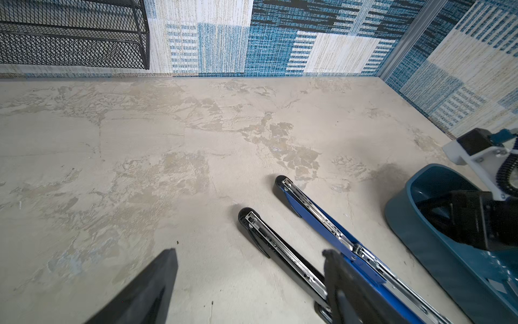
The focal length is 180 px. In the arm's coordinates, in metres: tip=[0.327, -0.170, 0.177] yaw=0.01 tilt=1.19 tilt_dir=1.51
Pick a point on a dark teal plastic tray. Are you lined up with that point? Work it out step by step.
Dark teal plastic tray: pixel (461, 266)
Going straight down, the gripper lands at: (223, 298)
Offset right in the picture ≈ 0.299 m
Offset up in the picture ≈ 0.028 m
Picture right, in the arm's axes = (cos(yaw), sin(yaw)) = (cos(0.01), sin(0.01)) = (1.000, 0.010)
Picture up, in the arm's axes = (-sin(yaw), cos(yaw)) = (-0.010, 1.000)
Move = offset right × picture right + offset up × picture up = 0.299 × (1.000, 0.010) + 0.028 × (-0.010, 1.000) = (0.299, 0.031) m
Goal = tip + move = (0.327, -0.170) + (0.299, 0.031) = (0.626, -0.139) m
Length of the move = √(0.299² + 0.031²) = 0.301 m
Lined up (within 0.02 m)? 0.301 ≥ 0.02, so no
